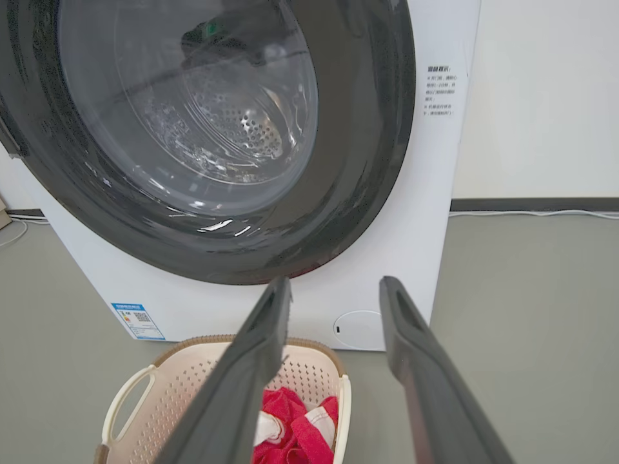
farther from lens, the surface at (496, 171) or the surface at (199, 280) ... The surface at (496, 171).
range the basket at (187, 374) to the surface at (123, 216) ... 25.9 centimeters.
Euclidean distance the surface at (496, 171) to the surface at (596, 140) ... 22.8 centimeters.
